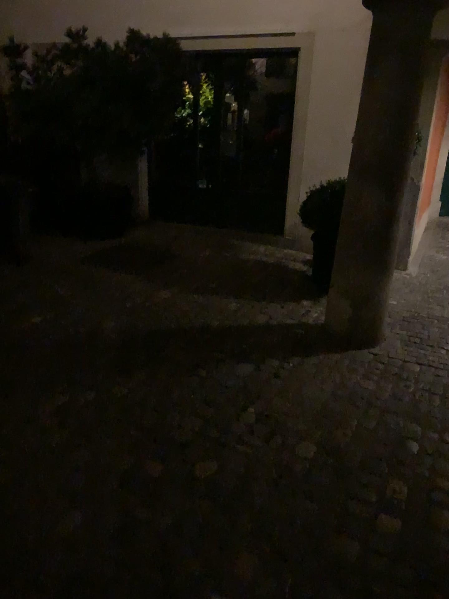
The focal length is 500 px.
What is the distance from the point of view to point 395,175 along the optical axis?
312cm

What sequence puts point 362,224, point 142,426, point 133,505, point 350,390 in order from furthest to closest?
point 362,224 > point 350,390 > point 142,426 > point 133,505

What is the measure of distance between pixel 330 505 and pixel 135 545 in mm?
779

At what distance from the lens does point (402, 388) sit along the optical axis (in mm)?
2920

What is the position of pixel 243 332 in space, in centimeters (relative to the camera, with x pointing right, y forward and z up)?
(14, 353, -28)

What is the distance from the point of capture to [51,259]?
4.73 metres

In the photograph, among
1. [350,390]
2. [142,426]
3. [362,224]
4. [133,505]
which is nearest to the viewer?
[133,505]

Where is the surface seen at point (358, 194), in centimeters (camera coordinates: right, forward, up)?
(85, 313, 62)

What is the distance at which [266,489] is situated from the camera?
2062 millimetres

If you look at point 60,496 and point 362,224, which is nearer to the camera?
point 60,496

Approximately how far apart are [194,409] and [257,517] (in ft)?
2.52

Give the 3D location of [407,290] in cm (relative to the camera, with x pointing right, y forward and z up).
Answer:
(169, 457, 3)

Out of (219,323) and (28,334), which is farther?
(219,323)

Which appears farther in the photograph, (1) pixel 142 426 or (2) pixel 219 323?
(2) pixel 219 323

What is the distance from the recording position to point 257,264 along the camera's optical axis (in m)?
4.99

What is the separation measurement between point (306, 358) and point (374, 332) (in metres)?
0.55

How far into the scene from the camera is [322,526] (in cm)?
189

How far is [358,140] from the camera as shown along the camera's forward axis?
122 inches

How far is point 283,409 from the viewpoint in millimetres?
2637

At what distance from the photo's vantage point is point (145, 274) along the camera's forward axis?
4.52m

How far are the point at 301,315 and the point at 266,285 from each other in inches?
26.1

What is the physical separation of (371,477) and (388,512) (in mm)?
203

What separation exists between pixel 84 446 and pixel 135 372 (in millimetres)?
718
